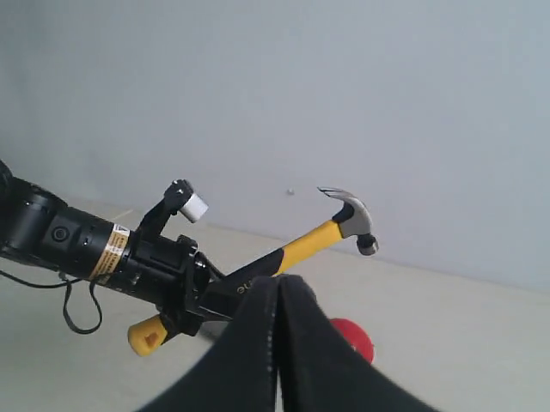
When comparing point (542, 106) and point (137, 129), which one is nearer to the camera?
point (542, 106)

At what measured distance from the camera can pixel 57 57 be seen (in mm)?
1145

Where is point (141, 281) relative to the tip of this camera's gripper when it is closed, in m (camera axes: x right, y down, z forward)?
(-0.138, 0.061, 0.319)

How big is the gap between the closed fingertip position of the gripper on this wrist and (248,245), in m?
0.89

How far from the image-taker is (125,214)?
48.35 inches

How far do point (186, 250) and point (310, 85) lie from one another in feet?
1.58

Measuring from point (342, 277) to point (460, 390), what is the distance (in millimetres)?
312

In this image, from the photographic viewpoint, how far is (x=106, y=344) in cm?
69.2

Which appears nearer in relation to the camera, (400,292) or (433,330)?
(433,330)

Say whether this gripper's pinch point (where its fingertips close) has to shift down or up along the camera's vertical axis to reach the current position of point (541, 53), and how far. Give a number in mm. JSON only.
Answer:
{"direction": "up", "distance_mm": 231}

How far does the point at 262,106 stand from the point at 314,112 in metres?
0.12

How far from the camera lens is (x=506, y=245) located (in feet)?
2.46

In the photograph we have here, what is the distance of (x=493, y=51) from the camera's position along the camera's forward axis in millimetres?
646

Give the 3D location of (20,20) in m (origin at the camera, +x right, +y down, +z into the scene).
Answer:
(-0.687, -0.460, 1.156)

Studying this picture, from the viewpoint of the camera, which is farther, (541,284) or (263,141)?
(263,141)

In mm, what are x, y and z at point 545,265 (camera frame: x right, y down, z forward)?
(464, 130, 731)

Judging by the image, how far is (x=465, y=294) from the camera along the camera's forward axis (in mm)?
756

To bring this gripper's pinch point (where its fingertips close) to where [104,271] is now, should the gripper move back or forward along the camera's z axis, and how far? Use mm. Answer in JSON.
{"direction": "forward", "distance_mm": 303}

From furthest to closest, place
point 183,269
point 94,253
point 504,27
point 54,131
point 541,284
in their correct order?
point 54,131
point 541,284
point 504,27
point 183,269
point 94,253

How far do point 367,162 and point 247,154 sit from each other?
28.3 cm

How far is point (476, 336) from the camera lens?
0.65 metres

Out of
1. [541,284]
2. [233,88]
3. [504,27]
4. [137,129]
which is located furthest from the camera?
[137,129]

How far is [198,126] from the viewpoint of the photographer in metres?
1.01

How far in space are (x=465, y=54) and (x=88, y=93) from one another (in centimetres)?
92.7

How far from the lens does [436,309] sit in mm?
720

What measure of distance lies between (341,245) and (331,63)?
1.279 ft

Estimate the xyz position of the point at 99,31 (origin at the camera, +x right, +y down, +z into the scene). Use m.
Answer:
(-0.422, -0.384, 1.033)
